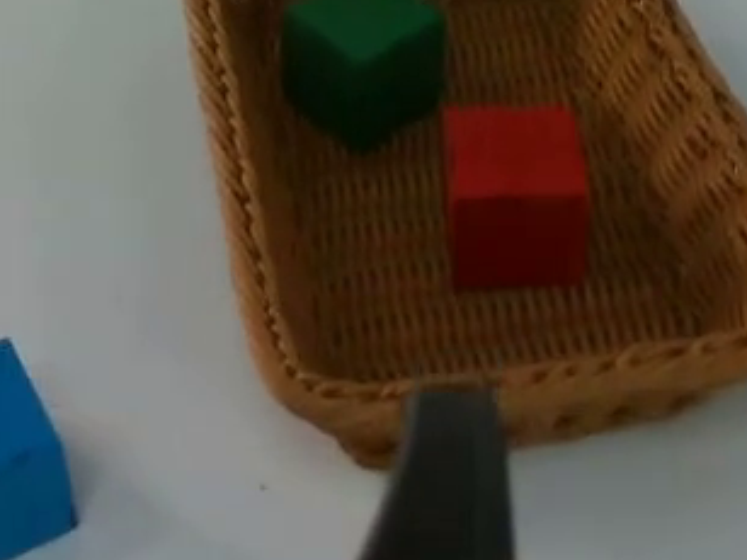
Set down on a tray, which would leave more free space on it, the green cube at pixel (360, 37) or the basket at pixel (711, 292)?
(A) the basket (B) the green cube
(B) the green cube
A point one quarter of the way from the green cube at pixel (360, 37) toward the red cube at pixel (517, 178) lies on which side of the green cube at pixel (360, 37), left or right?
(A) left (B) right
(B) right
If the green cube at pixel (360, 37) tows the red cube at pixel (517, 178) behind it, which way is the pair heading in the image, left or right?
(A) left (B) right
(A) left
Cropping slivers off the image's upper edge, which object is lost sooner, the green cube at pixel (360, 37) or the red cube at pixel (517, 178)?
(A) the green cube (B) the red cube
(A) the green cube
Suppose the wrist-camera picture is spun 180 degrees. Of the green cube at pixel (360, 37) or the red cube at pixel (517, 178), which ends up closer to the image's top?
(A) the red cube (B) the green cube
(A) the red cube
